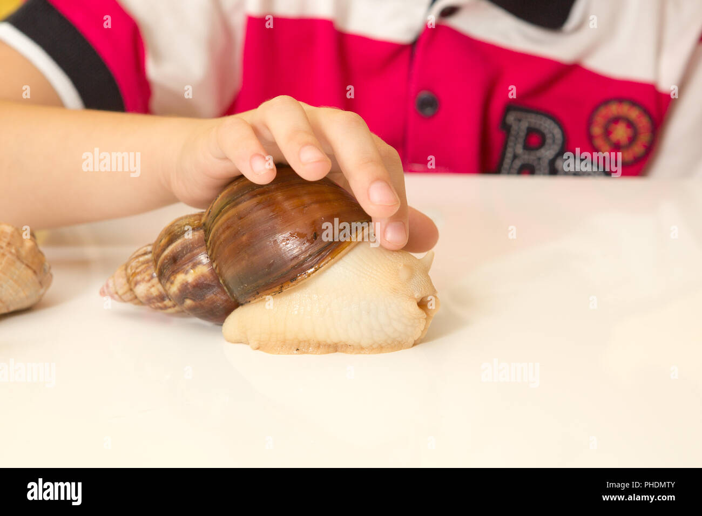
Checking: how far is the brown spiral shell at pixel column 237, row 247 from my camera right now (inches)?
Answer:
roughly 12.5 in
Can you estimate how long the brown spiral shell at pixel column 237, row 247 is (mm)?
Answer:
roughly 90 mm
